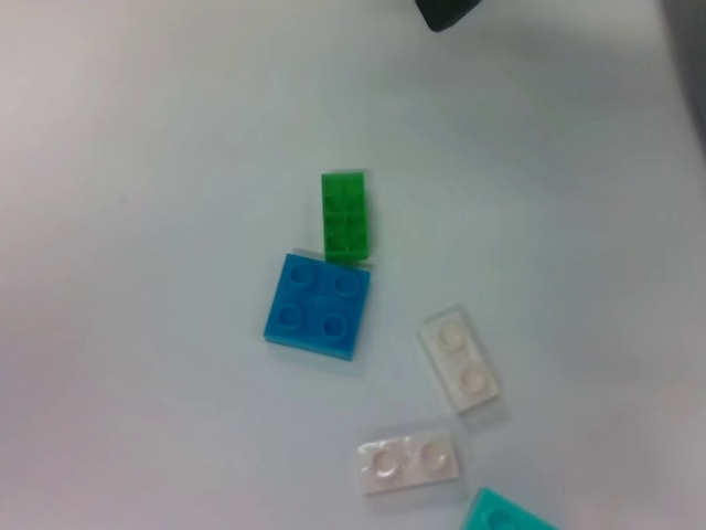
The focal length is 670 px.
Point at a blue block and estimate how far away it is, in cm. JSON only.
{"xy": [320, 297], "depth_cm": 23.0}
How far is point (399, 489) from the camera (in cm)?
21.3
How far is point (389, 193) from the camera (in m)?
0.254
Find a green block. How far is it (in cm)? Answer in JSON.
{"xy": [342, 188], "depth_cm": 24.4}
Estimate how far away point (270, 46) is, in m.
0.276
